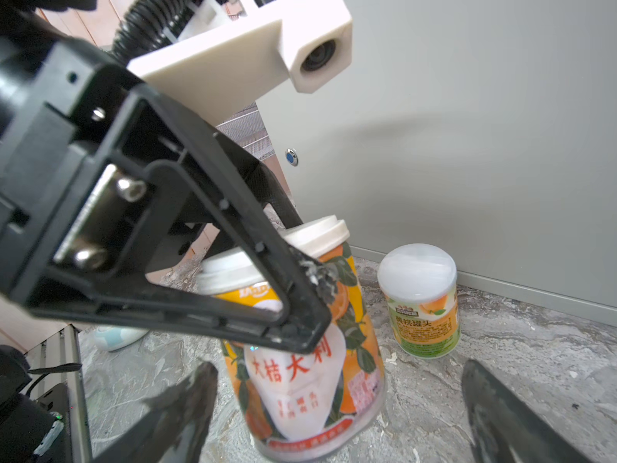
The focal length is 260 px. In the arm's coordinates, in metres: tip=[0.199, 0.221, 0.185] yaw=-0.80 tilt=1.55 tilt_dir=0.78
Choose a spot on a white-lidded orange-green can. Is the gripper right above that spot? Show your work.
White-lidded orange-green can: pixel (418, 272)
Spot straight below the gripper: (334, 374)
Offset right in the picture ≈ 0.057 m
Offset up in the picture ≈ 0.140 m
Picture right, in the arm's axes = (cos(yaw), sin(yaw)) = (cos(-0.80), sin(-0.80)) = (0.697, -0.717)
Picture up, in the arm's axes = (-sin(yaw), cos(yaw)) = (0.717, 0.697)
Move = offset right * picture right + offset up * picture up = 0.057 * (0.697, -0.717) + 0.140 * (0.717, 0.697) = (0.140, 0.057) m
Target = tip + move = (0.199, 0.221) + (0.140, 0.057) = (0.339, 0.278) m
Length of the move = sqrt(0.140^2 + 0.057^2) = 0.151 m
Lined up (within 0.02 m)? 0.151 >= 0.02, so no
